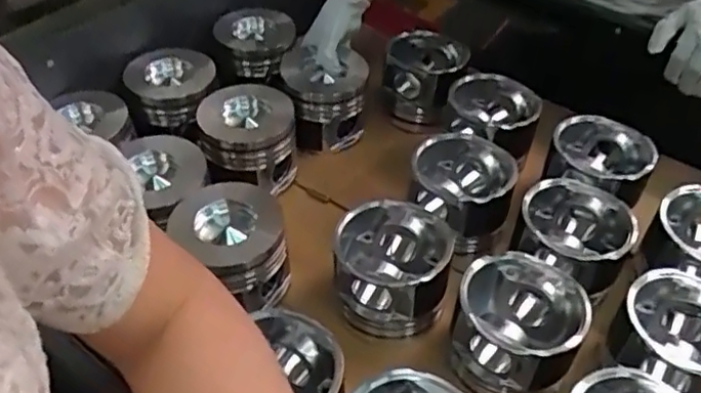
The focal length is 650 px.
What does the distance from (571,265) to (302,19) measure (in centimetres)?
53.3

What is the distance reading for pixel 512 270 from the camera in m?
0.61

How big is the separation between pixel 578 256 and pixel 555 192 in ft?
0.32

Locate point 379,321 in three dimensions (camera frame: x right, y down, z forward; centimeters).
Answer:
(2.8, 12.1, 62.9)

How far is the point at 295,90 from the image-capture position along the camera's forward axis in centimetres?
82.0

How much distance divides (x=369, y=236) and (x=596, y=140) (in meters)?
0.32

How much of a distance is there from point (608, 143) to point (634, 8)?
262mm

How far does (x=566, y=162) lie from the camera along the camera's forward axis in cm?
72.5

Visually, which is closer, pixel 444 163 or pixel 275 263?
pixel 275 263

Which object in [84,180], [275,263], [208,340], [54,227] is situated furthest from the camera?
[275,263]

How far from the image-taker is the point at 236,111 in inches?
30.97

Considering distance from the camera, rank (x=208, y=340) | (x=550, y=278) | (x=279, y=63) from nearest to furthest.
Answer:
(x=208, y=340) < (x=550, y=278) < (x=279, y=63)

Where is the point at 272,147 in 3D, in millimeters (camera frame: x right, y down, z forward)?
(-93, -58, 776)

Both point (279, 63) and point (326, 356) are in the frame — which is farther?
point (279, 63)

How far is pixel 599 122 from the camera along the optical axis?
77.2 centimetres

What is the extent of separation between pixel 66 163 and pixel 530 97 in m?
0.64

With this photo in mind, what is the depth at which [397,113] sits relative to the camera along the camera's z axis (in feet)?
2.97

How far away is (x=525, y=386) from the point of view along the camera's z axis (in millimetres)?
577

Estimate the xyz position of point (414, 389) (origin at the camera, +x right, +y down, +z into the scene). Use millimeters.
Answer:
(50, 152, 514)

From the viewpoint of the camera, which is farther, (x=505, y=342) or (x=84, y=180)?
(x=505, y=342)

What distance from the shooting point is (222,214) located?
66.0 centimetres

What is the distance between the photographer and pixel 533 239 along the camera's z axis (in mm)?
648

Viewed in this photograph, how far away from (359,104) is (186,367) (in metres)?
0.57
